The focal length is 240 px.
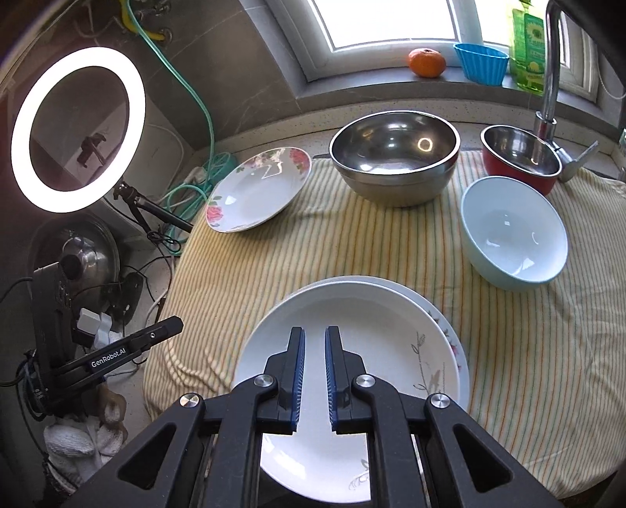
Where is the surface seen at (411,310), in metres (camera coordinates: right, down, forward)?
(0.073, 0.031, 0.170)

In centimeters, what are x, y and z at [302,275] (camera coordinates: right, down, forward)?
(-1.3, 0.6, 26.2)

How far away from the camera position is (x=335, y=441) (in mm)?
168

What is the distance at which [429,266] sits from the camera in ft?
0.699

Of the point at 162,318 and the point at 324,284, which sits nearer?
the point at 324,284

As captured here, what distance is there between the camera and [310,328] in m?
0.210

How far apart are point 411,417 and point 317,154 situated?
44.6 cm

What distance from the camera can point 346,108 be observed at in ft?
1.300

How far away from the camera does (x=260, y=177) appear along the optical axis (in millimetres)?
373

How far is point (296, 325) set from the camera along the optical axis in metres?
0.209

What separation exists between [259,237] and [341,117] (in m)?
0.314

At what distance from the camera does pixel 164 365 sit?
0.280 meters

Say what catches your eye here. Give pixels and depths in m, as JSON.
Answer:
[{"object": "pink-flowered plate", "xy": [450, 332], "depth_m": 0.160}, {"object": "pale blue bowl", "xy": [513, 238], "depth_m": 0.167}, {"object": "rose-rimmed plate", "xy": [254, 192], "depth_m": 0.366}, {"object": "steel bowl", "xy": [395, 156], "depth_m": 0.257}]

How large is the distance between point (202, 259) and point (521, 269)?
39.8 cm

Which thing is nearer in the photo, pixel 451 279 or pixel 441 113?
pixel 451 279

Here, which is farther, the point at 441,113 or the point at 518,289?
the point at 441,113

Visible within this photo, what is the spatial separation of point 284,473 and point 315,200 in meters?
0.308

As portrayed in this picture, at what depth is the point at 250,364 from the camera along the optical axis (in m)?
0.192
